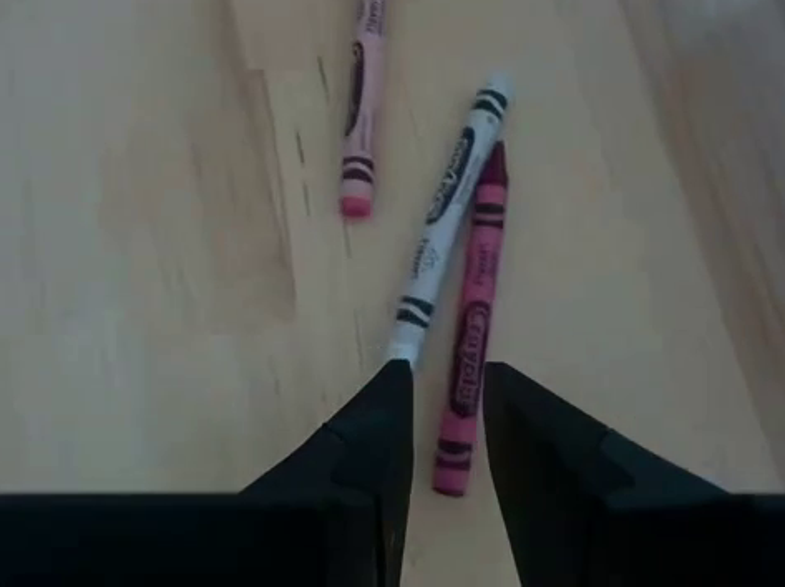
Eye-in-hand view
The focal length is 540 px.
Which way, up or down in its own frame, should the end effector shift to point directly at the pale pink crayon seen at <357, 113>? up
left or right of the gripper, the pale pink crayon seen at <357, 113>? left
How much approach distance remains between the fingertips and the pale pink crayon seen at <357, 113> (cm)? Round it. around 6 cm
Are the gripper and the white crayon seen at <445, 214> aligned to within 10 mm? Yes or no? no
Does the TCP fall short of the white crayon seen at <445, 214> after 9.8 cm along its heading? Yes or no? no
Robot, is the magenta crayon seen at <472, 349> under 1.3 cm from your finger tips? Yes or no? no
